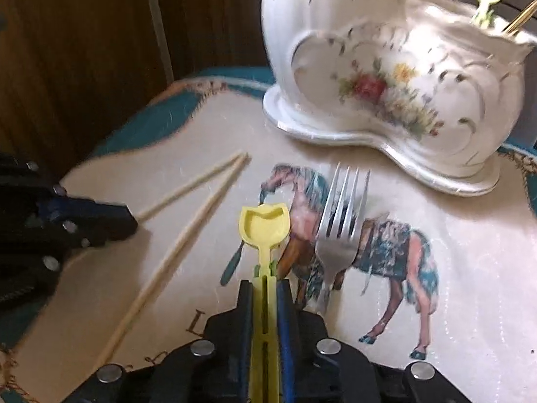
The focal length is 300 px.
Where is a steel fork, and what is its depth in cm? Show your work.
Pixel: (339, 231)
Edges: (317, 236), (358, 245)
Apparent span = √((358 - 317)² + (245 - 236)²) = 42 px
True span ≈ 2.4 cm
Distance = focal length · true span / apparent span = 300 · 2.4 / 42 = 17.1 cm
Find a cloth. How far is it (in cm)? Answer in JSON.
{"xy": [499, 308], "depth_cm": 12.3}
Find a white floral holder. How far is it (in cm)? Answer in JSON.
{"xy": [364, 57], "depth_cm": 13.8}
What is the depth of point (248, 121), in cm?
23.8
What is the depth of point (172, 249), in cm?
16.5
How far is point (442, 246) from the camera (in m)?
0.153
